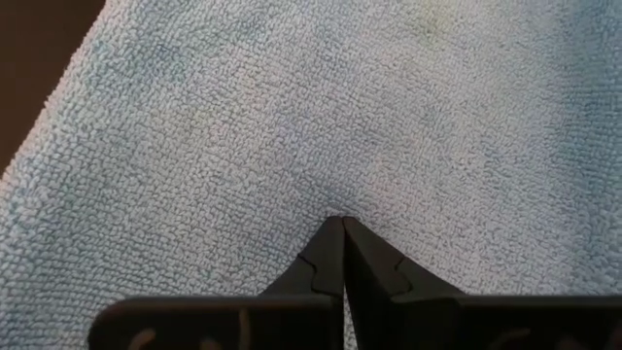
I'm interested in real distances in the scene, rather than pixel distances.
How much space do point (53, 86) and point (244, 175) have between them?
2.60 inches

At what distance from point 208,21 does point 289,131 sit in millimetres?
46

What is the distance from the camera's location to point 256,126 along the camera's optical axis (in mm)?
108

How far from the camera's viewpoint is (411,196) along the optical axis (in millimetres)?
116

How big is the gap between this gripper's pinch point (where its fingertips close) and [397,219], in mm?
22

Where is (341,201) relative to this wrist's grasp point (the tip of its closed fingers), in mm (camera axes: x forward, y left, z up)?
(2, 0, 11)

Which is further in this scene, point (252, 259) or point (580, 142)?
point (580, 142)

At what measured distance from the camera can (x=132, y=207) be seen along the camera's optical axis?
0.098 meters

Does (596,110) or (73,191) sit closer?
(73,191)

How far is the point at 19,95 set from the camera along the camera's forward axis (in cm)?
9.7

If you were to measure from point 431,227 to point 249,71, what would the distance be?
0.285ft

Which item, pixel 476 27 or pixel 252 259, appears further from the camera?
pixel 476 27

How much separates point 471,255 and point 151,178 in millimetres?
118

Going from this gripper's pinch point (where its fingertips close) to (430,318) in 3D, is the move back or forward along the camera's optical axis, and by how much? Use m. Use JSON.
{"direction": "back", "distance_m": 0.066}

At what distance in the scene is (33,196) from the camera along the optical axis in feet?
0.296

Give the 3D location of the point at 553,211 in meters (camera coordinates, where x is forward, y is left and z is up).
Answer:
(0.128, -0.099, -0.014)

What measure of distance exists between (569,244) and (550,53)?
0.271 feet

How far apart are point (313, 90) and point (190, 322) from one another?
0.092 m

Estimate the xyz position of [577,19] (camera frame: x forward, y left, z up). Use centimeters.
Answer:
(13.9, -11.8, 7.1)

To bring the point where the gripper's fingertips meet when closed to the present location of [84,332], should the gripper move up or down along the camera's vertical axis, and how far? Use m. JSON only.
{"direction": "down", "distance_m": 0.027}

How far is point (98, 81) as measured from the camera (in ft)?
0.315

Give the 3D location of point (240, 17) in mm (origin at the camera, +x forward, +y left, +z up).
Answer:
(109, 25, 56)

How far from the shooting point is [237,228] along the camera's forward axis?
10.4 centimetres

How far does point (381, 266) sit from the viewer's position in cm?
6.9

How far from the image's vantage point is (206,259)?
0.102 m
